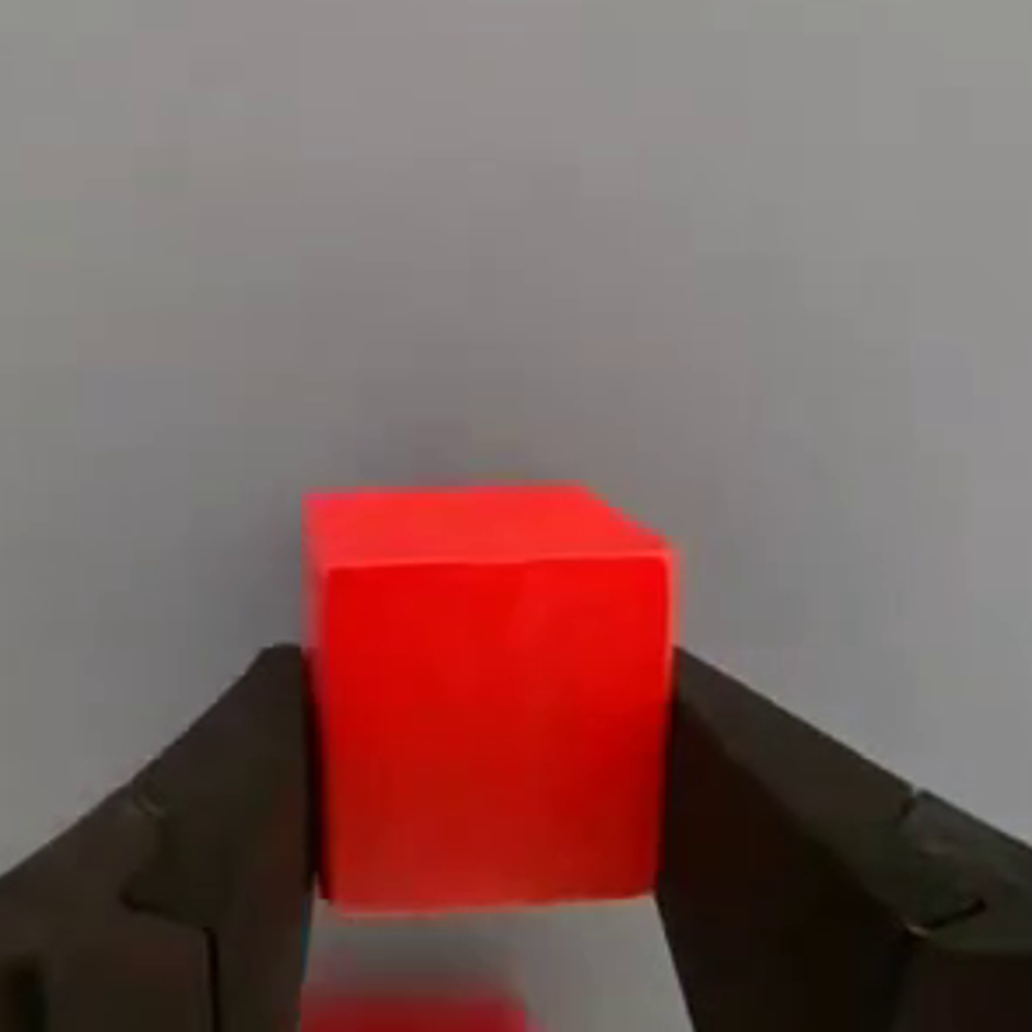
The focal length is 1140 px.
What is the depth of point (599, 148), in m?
0.122
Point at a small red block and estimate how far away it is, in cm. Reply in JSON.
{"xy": [488, 697], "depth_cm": 8.9}
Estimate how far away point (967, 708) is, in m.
0.130
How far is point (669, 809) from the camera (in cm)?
9.1
